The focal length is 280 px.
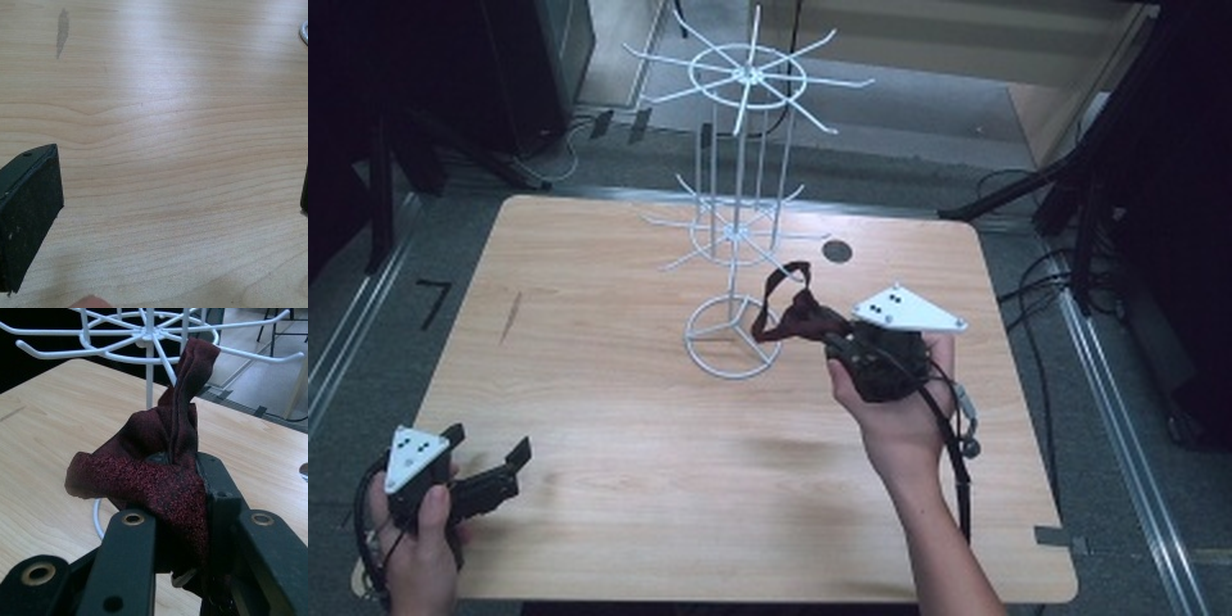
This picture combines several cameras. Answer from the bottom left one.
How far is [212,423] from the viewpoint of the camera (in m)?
0.456

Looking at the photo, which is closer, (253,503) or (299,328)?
(253,503)

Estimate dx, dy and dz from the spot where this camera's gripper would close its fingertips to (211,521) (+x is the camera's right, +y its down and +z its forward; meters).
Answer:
(0.005, 0.008, -0.034)

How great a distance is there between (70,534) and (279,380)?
1960 mm

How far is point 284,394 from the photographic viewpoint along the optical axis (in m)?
1.761

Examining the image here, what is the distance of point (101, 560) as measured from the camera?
0.199 ft

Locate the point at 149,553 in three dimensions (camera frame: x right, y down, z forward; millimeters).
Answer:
(-1, 21, 63)

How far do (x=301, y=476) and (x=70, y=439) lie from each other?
0.337 metres

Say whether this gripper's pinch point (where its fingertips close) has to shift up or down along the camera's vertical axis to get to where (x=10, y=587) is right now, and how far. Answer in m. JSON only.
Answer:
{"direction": "down", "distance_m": 0.016}

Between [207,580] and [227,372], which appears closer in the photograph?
[207,580]

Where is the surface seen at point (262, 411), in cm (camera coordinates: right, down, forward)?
(64.3, -30.0, 163.7)

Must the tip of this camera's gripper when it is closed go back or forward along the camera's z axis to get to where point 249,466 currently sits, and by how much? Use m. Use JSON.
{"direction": "forward", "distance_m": 0.272}

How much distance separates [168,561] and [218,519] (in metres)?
0.023

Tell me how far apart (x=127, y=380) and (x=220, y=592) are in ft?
1.736

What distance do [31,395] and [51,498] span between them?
26.6 centimetres

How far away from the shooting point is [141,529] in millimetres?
72

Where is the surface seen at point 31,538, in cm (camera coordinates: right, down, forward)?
(-13.6, 8.5, 31.1)

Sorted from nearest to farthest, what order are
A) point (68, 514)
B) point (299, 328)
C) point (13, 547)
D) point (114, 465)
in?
point (114, 465) < point (13, 547) < point (68, 514) < point (299, 328)

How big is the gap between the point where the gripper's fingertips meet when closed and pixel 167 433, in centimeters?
2.2

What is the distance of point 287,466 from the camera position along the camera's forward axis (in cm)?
38.5

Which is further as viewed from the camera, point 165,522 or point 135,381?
point 135,381

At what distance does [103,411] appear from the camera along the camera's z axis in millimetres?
486

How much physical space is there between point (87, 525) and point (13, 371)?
24.75 inches

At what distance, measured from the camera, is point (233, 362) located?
2112 millimetres

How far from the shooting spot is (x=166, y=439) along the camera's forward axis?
0.116 m

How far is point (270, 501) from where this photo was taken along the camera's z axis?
34.0 cm

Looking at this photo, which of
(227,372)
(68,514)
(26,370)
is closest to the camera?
(68,514)
